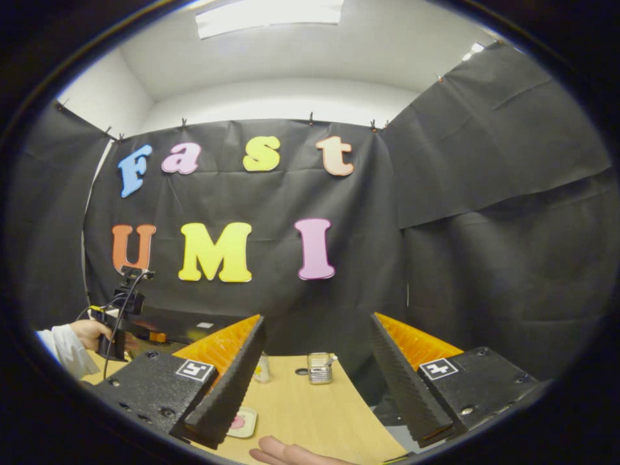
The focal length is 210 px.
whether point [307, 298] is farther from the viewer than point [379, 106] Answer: No
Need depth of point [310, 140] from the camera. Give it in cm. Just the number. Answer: 114.5
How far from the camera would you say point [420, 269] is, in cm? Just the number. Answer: 85.8
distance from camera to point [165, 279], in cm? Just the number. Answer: 82.6
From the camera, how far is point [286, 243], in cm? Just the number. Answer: 96.9
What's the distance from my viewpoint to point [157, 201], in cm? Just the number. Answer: 88.7
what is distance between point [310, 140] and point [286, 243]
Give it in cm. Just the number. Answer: 71.9
